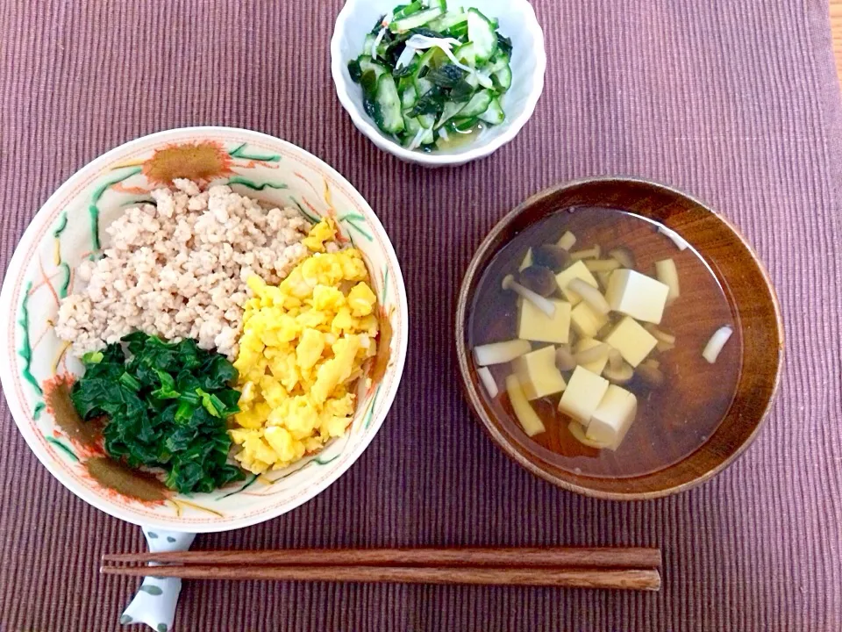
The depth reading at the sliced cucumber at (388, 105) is 12.2 inches.
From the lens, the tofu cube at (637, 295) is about 12.4 inches away.
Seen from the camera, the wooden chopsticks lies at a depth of 12.0 inches.
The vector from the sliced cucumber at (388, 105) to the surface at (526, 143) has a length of 2.7 inches.
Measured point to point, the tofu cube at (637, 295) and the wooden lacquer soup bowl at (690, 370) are 1.4 inches apart.
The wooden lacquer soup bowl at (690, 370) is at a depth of 12.3 inches.
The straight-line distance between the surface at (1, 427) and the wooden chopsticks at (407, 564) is 6.7 inches.
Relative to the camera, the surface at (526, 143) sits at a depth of 13.5 inches.
